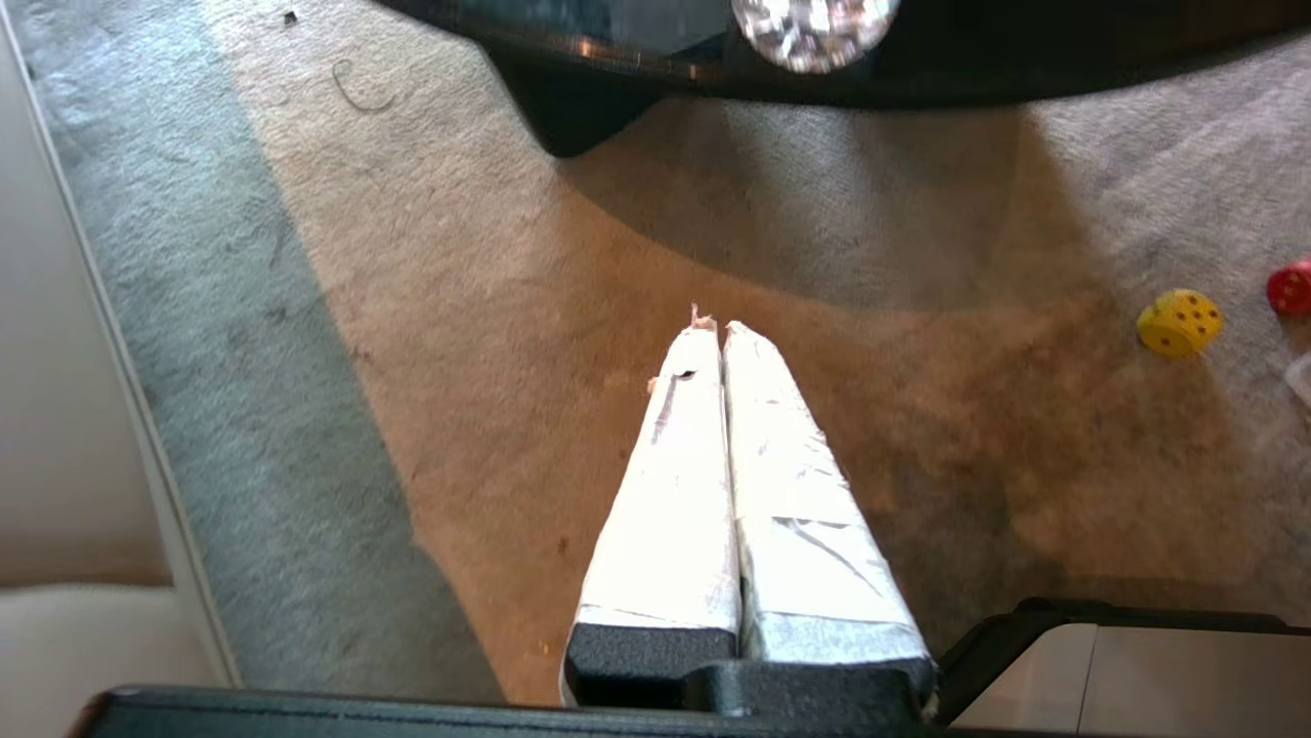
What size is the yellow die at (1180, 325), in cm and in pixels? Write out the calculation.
Physical size ≈ 6.1 cm
Edge pixels: (1157, 299), (1201, 349)
Size in the image = sqrt((1201 - 1157)^2 + (349 - 299)^2) = 67 px
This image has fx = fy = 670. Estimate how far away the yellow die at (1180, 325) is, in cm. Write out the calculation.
Distance from the camera = focal length * physical size / size in the image = 670 * 6.1 / 67 = 61.0 cm
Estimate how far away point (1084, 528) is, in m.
0.642
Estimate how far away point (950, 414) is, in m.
0.674
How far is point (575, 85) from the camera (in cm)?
68.7
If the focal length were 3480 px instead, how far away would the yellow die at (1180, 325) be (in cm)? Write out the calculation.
Distance from the camera = focal length * physical size / size in the image = 3480 * 6.1 / 67 = 316.8 cm
